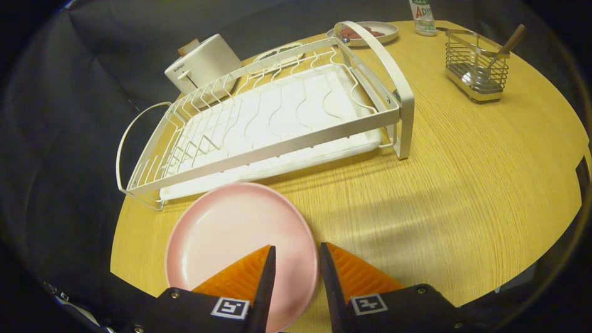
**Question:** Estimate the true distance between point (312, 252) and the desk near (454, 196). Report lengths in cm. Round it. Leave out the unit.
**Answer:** 14

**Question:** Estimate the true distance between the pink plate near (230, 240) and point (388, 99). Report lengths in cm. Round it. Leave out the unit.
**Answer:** 23

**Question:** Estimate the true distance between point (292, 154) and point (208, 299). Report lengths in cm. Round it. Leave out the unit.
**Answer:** 20

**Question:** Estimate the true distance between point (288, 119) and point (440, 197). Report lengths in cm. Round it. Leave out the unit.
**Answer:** 24

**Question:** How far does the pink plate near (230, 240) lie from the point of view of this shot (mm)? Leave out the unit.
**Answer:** 212

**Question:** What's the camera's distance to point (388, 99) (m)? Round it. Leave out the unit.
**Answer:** 0.16

